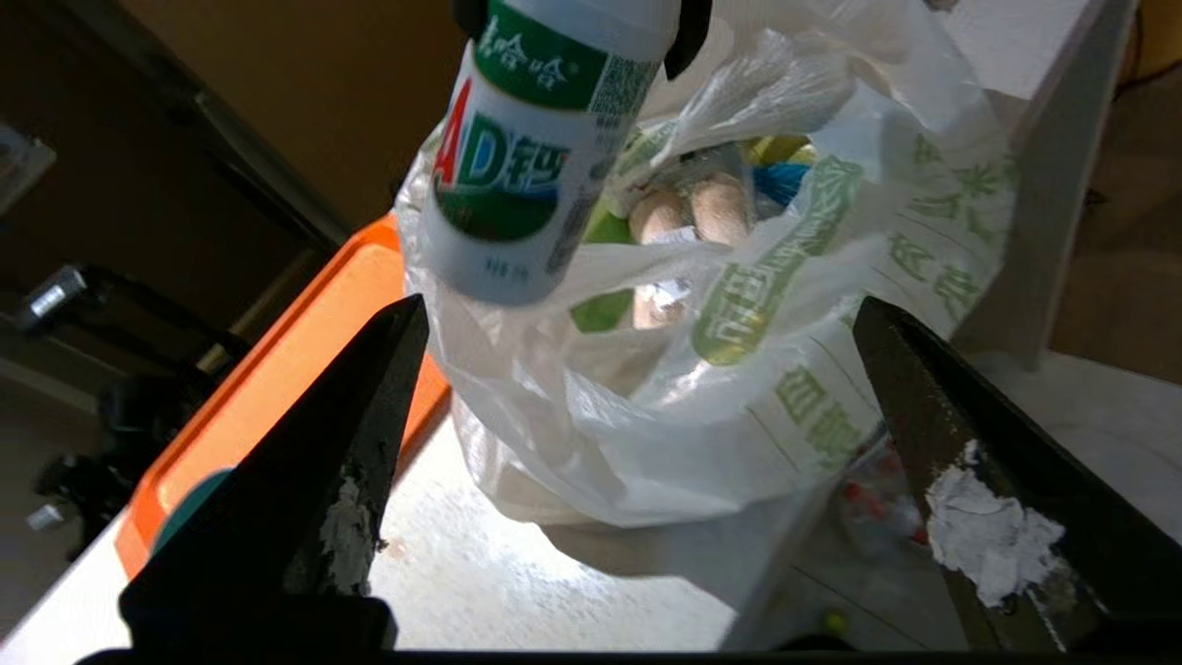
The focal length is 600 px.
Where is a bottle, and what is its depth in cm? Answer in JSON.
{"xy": [560, 66], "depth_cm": 14.1}
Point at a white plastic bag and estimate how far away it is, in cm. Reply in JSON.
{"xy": [633, 428], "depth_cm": 28.6}
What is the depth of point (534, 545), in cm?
43.0
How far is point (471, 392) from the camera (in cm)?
31.1
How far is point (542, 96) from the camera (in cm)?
14.4
